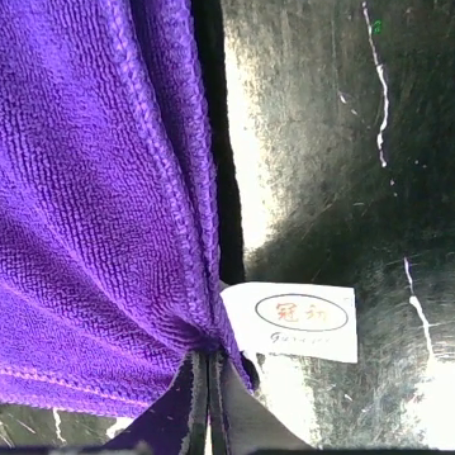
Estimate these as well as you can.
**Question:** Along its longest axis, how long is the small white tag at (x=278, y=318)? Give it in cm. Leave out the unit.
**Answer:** 3.5

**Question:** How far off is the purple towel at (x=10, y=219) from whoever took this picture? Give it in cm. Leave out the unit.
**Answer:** 15.1

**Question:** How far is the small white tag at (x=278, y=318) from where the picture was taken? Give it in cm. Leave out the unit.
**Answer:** 13.5

